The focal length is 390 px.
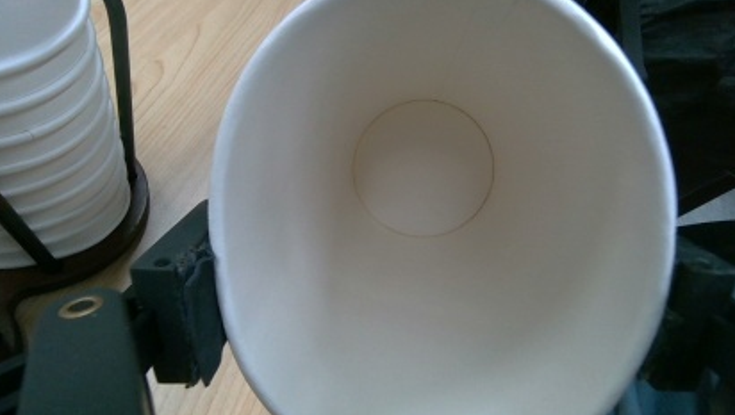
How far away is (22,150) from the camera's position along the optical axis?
0.441ft

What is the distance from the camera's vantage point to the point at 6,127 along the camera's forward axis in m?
0.125

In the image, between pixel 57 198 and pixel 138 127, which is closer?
pixel 57 198

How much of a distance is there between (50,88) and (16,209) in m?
0.055

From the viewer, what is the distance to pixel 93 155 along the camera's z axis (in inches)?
6.51

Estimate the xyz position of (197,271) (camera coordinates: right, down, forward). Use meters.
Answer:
(-0.027, 0.010, 0.061)

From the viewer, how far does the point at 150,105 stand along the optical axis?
0.278m

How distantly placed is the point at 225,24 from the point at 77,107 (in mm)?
258

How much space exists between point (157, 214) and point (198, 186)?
32 mm

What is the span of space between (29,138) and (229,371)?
0.135 m

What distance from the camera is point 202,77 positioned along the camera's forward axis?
31.3 centimetres

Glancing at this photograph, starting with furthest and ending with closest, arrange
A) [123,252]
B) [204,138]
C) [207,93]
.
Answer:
[207,93]
[204,138]
[123,252]

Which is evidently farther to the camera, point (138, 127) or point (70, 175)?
point (138, 127)

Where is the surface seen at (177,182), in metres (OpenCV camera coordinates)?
(-0.124, -0.016, 0.250)

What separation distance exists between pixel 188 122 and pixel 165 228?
0.304ft

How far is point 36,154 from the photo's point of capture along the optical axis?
139mm

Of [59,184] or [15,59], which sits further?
[59,184]

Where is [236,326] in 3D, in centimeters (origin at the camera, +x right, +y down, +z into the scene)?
(-2.3, 2.1, 6.6)

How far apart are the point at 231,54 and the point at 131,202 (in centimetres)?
18.1

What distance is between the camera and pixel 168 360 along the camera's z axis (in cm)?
6.1

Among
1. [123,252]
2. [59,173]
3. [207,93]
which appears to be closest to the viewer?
[59,173]

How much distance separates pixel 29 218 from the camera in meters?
0.157

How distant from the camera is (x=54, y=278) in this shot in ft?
0.605
